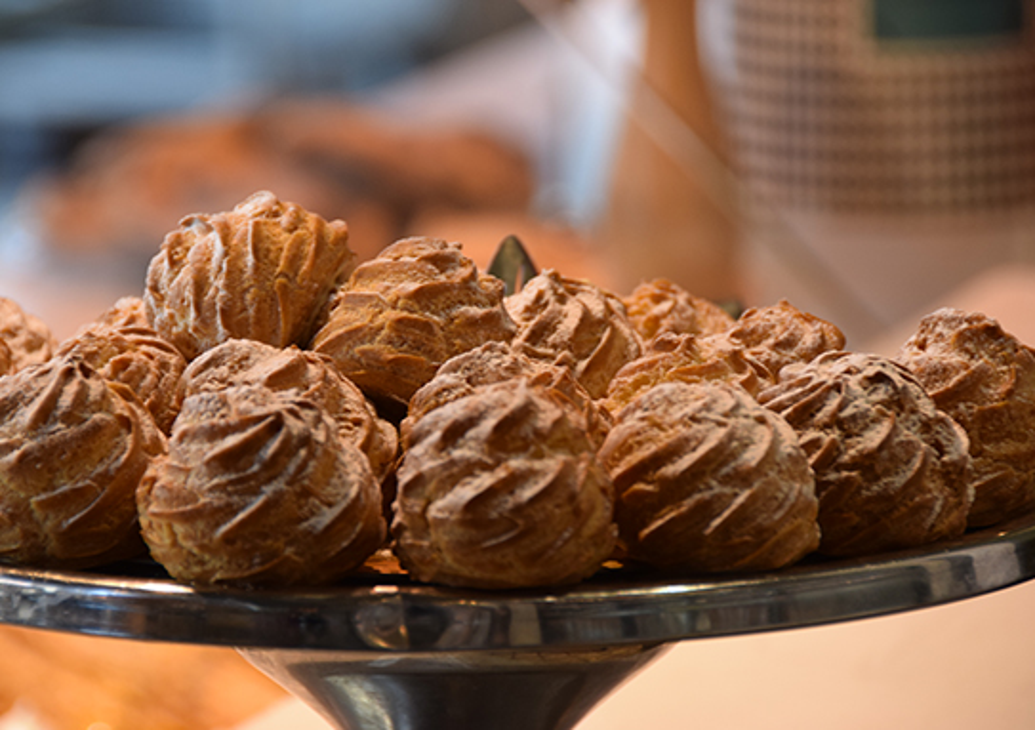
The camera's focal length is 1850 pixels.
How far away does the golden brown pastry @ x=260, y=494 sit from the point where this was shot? about 48.5 cm
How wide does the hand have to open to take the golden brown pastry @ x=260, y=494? about 6.3 cm
